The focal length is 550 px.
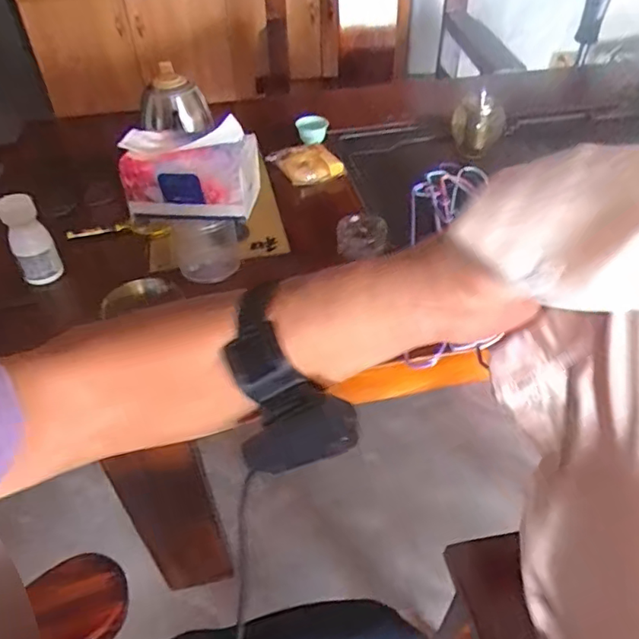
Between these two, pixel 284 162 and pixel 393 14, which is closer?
pixel 284 162

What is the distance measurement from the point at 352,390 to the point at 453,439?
2.501 feet

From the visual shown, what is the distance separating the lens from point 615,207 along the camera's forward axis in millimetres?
227

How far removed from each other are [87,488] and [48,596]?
0.754 m

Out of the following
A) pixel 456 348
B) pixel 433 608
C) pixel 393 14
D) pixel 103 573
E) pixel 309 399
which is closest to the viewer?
pixel 309 399

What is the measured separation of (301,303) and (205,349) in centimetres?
6.6

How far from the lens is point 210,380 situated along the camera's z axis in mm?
343

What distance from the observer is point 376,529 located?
1.210 meters

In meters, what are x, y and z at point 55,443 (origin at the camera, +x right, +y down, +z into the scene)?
(-0.164, 0.077, 0.343)

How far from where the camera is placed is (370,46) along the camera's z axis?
195.4 centimetres

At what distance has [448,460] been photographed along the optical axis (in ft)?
4.230

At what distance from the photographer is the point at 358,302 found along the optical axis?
1.022 feet

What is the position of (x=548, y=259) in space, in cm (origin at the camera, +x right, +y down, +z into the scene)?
(9.8, -2.6, 23.8)

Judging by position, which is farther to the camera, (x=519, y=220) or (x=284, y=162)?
(x=284, y=162)

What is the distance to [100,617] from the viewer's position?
48.5cm

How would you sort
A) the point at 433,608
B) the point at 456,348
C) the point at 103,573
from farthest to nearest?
1. the point at 433,608
2. the point at 456,348
3. the point at 103,573

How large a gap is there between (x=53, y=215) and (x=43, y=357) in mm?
468

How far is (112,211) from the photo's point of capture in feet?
2.403

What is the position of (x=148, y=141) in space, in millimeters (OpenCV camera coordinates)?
(-197, -206, 638)

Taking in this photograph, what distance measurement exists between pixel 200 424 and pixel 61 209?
19.40 inches

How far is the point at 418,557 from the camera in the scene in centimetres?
110.5

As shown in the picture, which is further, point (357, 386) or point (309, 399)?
point (357, 386)

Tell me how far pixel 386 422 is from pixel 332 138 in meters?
0.652
